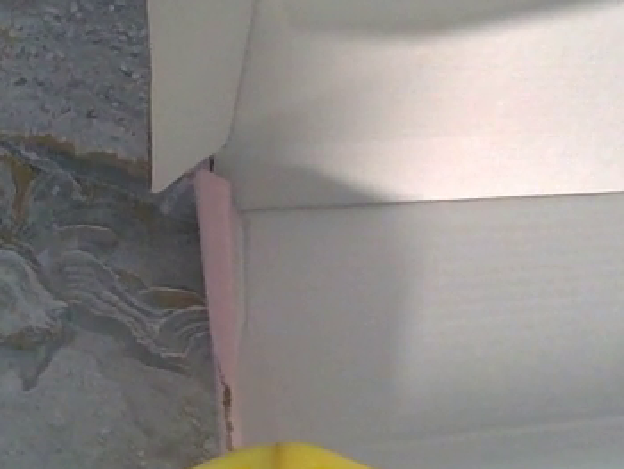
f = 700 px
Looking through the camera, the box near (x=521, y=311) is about 8in away.
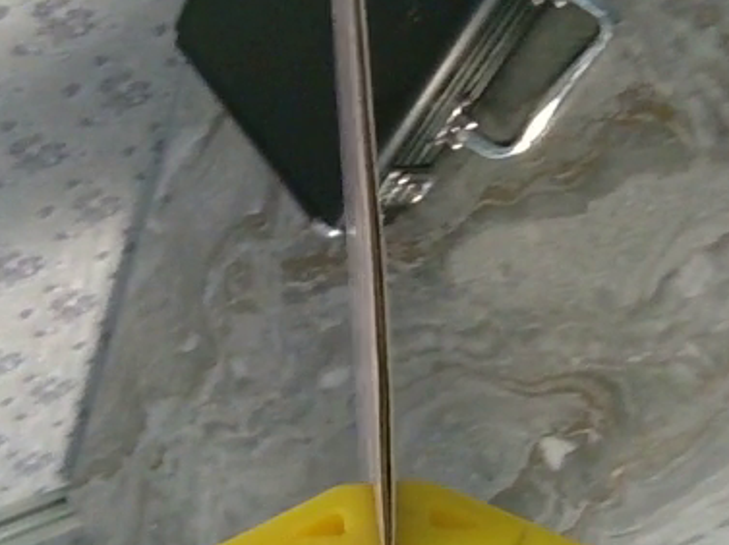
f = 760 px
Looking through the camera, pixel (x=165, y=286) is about 27in away.
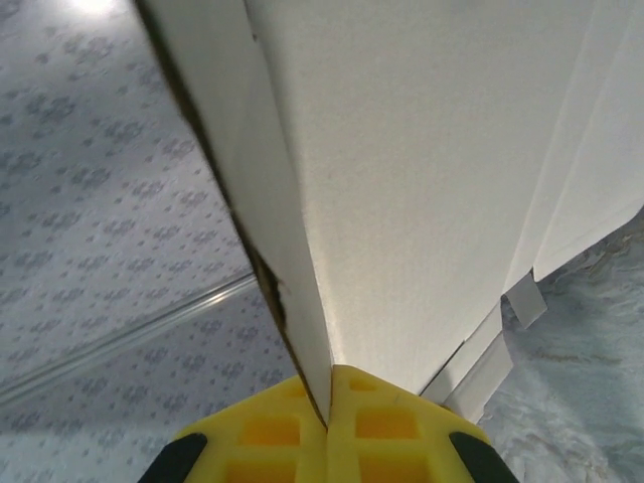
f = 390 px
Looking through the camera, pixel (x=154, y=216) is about 27in away.
